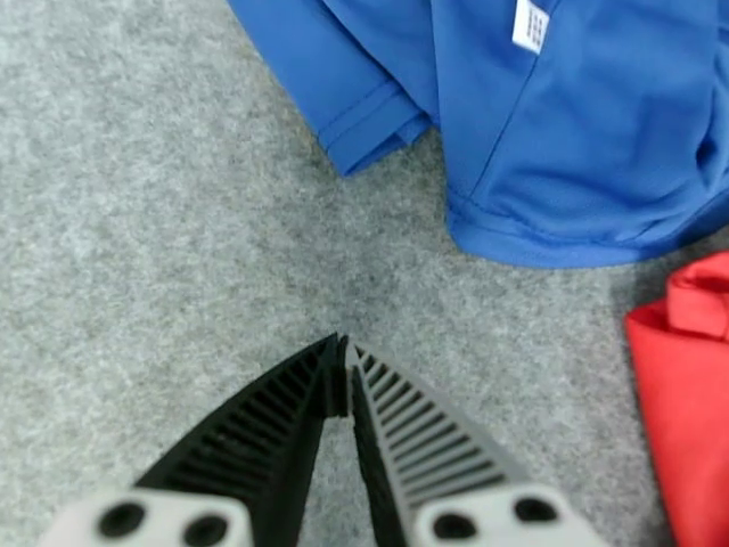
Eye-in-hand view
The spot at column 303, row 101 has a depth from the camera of 16 cm.
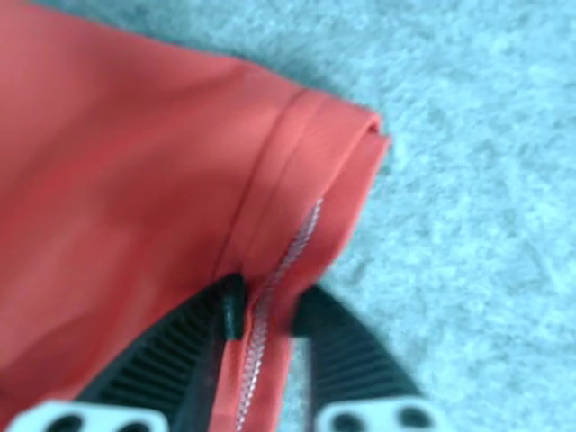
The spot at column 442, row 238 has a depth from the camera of 13 cm.
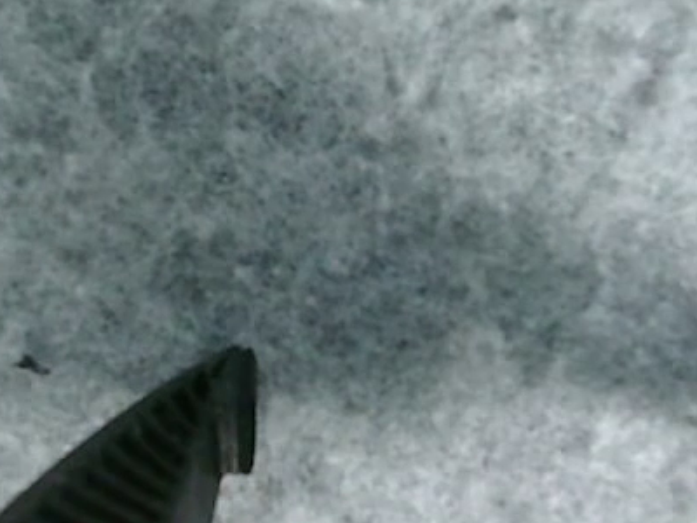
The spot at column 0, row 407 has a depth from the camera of 12 cm.
